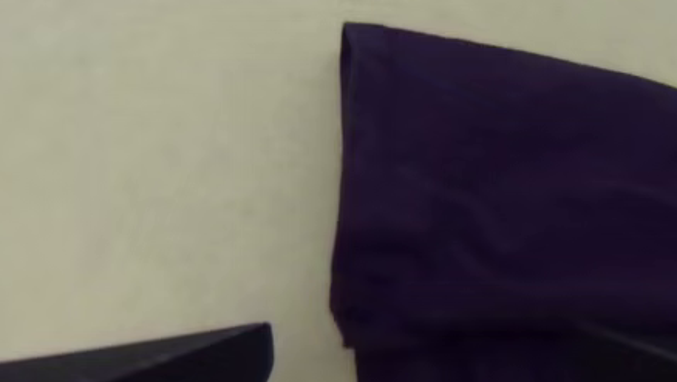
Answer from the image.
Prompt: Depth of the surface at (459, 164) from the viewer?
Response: 173 mm

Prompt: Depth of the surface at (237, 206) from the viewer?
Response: 185 mm

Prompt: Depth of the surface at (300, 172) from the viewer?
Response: 195 mm

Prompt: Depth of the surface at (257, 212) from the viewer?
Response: 184 mm

